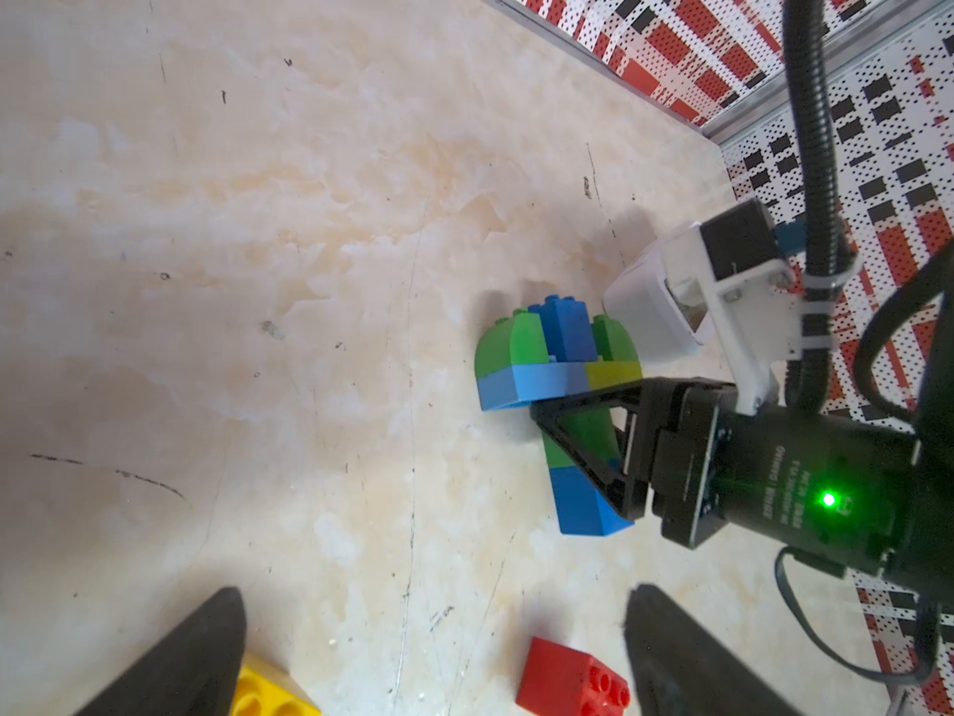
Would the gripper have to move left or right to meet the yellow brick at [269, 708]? Left.
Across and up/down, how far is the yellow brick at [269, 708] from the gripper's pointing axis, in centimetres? 5.0 cm left, then 5.4 cm down.
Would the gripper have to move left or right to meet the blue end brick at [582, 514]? Right.
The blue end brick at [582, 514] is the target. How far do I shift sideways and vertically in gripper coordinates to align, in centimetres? 8.9 cm right, then 9.9 cm down.
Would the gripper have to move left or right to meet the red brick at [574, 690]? Right.
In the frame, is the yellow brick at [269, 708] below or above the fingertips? Below.
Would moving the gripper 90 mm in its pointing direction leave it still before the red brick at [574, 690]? No.
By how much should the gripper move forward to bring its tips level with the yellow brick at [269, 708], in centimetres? About 0.8 cm.
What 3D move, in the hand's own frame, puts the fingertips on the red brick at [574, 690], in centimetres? 6.6 cm right, then 12.8 cm down, then 5.2 cm forward.
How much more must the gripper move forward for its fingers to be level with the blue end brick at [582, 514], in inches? About 5.0 in.
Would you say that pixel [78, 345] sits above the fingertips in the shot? Yes.
